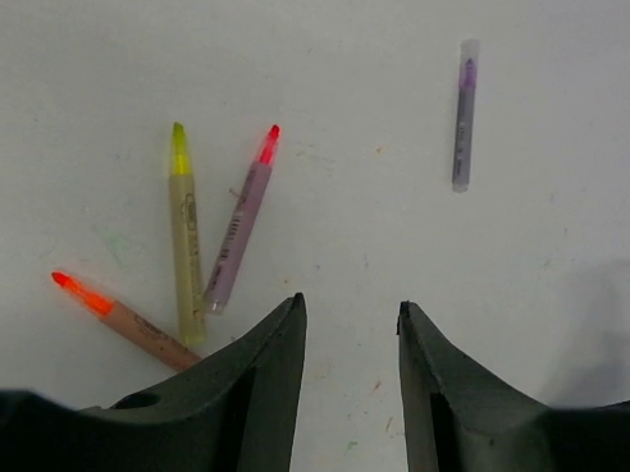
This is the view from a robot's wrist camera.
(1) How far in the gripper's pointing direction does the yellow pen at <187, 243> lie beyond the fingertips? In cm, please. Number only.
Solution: 7.2
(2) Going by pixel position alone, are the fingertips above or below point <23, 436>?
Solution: Above.
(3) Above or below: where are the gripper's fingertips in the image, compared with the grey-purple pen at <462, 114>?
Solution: Below.
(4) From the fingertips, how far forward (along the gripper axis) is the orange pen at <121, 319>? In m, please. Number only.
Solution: 0.034
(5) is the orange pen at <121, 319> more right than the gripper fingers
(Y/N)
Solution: N.
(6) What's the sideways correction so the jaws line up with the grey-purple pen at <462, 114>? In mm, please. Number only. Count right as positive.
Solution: 72
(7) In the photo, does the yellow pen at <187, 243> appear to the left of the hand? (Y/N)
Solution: Y.
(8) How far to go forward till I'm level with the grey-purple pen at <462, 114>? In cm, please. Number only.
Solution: 24.5
